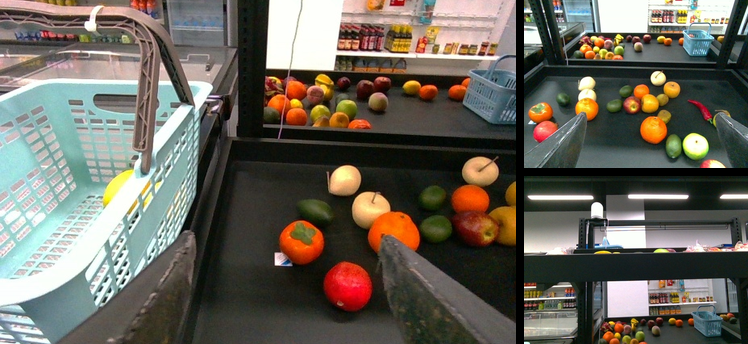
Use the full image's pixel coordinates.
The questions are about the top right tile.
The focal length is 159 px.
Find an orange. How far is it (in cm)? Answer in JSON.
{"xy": [653, 129], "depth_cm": 56.3}
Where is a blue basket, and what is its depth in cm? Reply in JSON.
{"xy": [698, 42], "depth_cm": 130.0}
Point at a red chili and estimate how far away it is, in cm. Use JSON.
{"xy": [701, 108], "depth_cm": 73.2}
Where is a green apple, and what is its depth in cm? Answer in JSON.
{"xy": [695, 146], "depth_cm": 52.6}
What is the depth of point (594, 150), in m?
0.565
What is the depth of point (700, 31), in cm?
154.4
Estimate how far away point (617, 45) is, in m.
1.508
